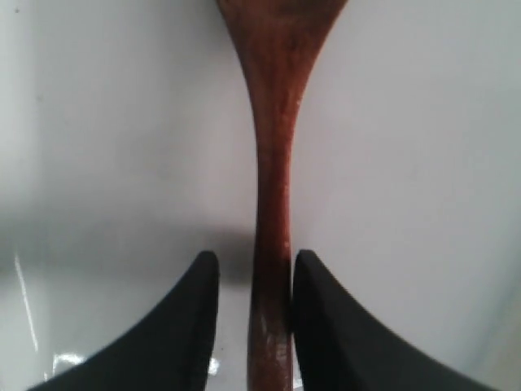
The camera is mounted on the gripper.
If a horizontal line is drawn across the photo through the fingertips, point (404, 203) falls above it.
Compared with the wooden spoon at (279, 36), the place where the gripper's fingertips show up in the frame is lower.
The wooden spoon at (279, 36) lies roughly 0.070 m from the fingertips.
